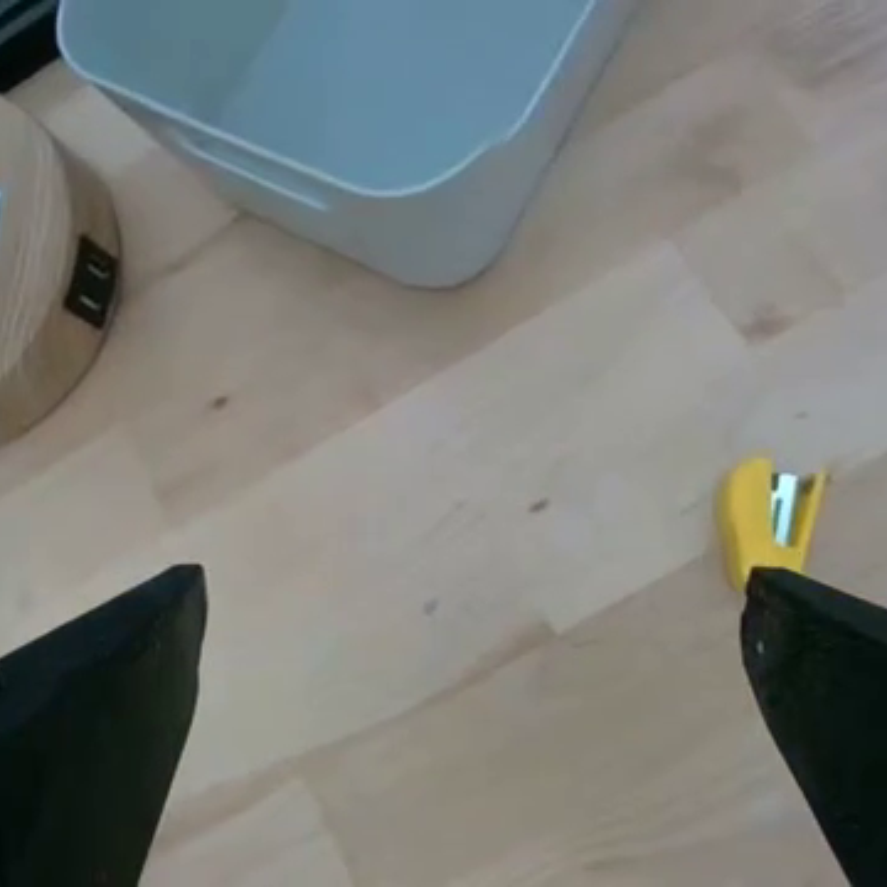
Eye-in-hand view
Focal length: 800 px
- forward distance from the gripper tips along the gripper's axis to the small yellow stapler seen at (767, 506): 11.0 cm
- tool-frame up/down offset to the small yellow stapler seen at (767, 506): Down 3.6 cm
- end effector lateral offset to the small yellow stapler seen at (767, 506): Right 9.5 cm
